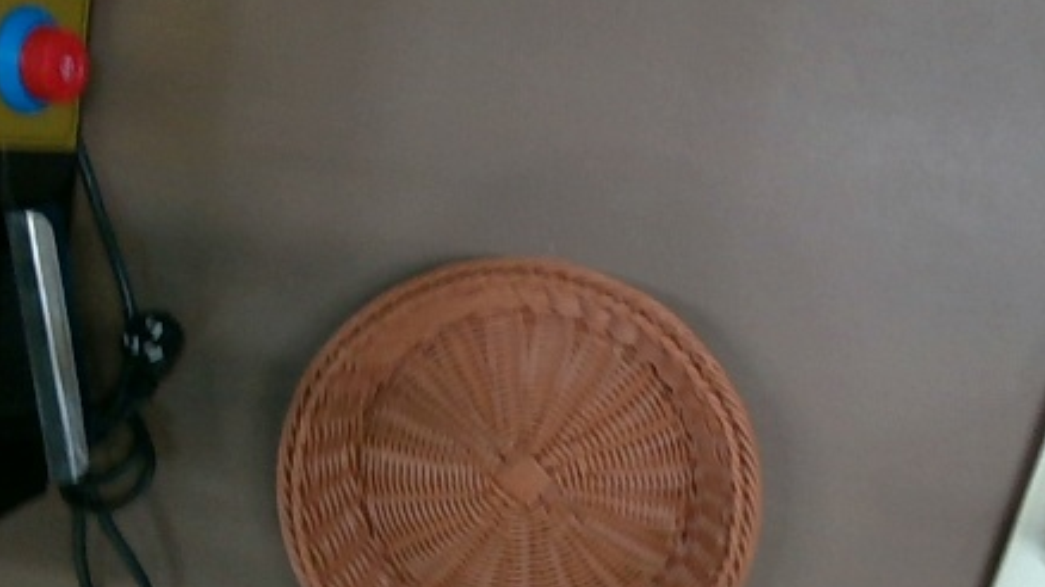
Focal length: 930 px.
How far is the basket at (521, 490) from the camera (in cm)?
56.3
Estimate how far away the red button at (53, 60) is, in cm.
51.4
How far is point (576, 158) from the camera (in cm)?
58.4
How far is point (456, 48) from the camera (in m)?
0.575
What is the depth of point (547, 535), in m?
0.609
